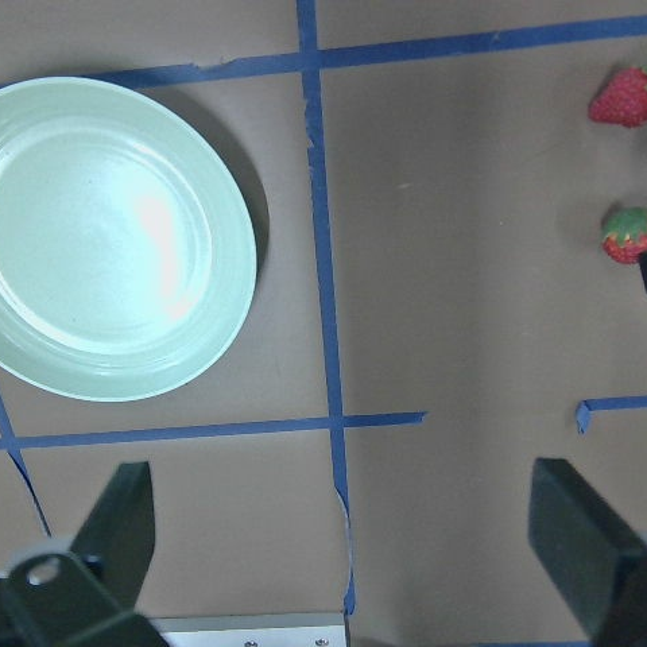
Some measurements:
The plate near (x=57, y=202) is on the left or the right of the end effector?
left

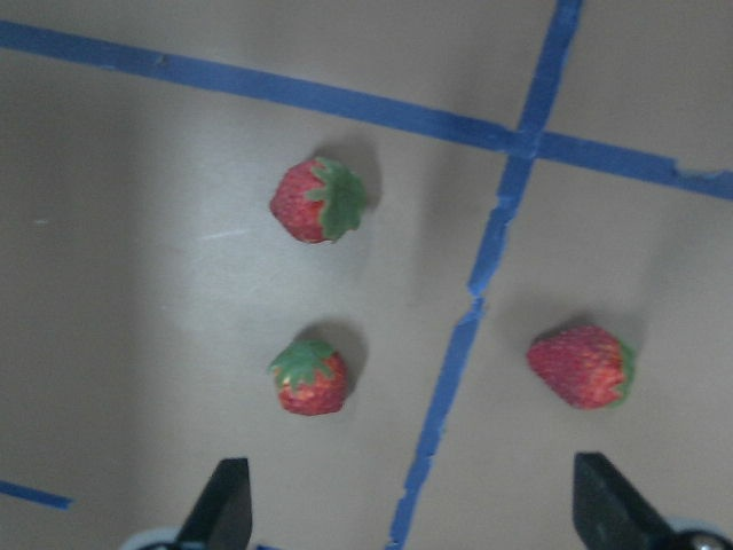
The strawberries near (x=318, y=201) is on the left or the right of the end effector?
left

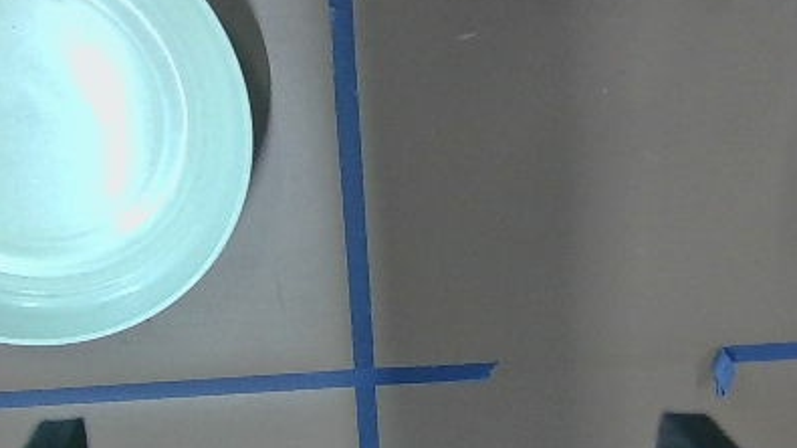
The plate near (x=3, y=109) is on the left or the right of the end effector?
left

